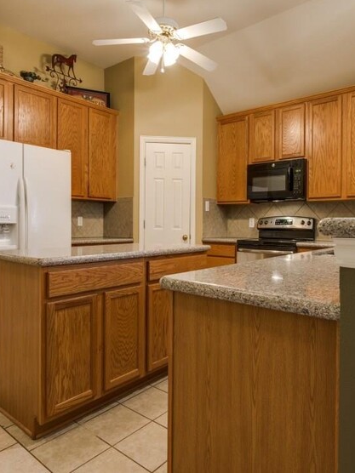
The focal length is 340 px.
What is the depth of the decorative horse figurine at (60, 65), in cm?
387.8
